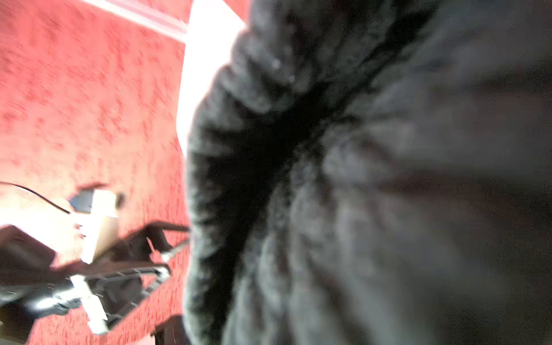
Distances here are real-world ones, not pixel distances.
The Euclidean distance from the spot at (124,36) to the spot at (66,93) measures 21.8 centimeters.
As far as I can tell, the spot at (80,59) is 52.8 centimeters from the camera.
Seen from the camera, the spot at (124,36) lies at a depth of 57.3 centimeters.
The spot at (155,106) and the spot at (70,114) sit about 20.7 centimeters from each other.
